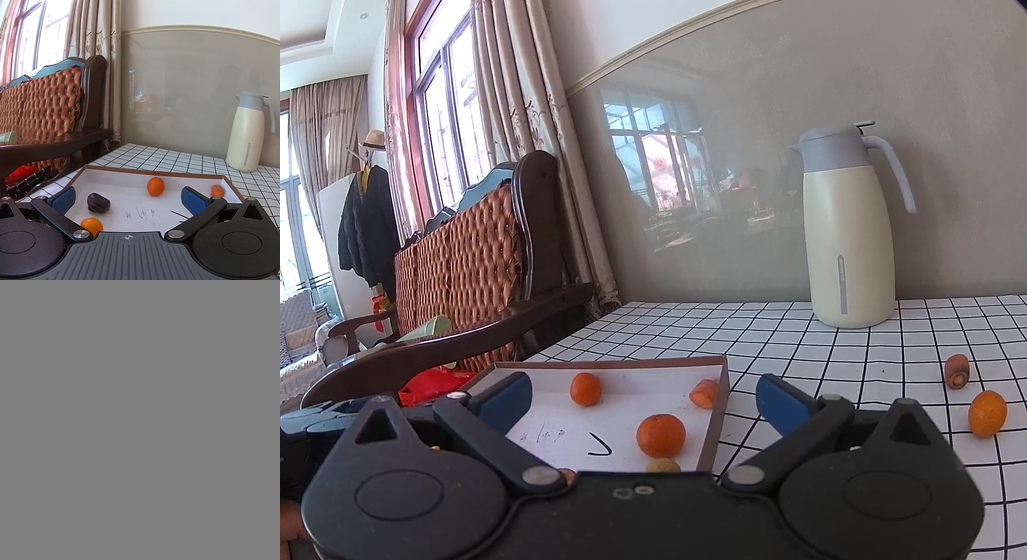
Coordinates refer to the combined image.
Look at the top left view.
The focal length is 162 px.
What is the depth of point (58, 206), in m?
0.098
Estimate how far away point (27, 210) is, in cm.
7.7
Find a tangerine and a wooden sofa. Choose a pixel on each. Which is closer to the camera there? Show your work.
Tangerine: at (155, 185), depth ≈ 32.2 cm
Wooden sofa: at (42, 120), depth ≈ 68.3 cm
Depths: 32.2 < 68.3
Answer: tangerine
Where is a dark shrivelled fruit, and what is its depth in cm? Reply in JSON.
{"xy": [98, 203], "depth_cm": 26.3}
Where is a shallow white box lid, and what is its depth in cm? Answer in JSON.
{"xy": [193, 175], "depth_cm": 34.0}
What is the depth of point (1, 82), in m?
1.226
